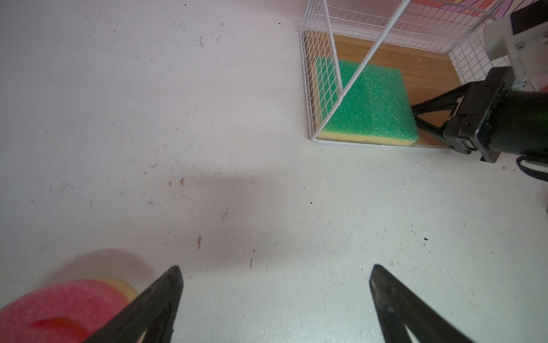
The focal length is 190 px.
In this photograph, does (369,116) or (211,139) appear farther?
(369,116)

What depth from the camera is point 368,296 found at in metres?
0.204

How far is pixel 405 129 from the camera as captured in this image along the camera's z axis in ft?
0.842

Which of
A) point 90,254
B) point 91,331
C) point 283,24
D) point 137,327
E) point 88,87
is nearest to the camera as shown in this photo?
point 137,327

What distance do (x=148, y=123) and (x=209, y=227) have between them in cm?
13.7

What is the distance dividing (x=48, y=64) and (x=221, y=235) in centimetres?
28.4

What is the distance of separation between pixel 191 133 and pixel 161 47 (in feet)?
0.455

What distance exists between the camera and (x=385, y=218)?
240 mm

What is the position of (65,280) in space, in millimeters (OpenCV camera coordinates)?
(-181, 90, 165)

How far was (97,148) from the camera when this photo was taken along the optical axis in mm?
206

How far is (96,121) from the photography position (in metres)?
0.216

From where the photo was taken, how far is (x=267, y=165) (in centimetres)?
23.3

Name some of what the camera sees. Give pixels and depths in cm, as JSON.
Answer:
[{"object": "round pink sponge", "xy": [59, 305], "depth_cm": 13.2}]

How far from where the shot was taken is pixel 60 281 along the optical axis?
164 mm

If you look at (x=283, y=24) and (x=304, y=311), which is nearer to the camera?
(x=304, y=311)

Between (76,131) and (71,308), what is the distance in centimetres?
16.7

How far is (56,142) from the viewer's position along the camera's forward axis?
20.1 cm

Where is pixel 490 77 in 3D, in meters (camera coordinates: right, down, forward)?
(0.224, -0.089, 0.198)
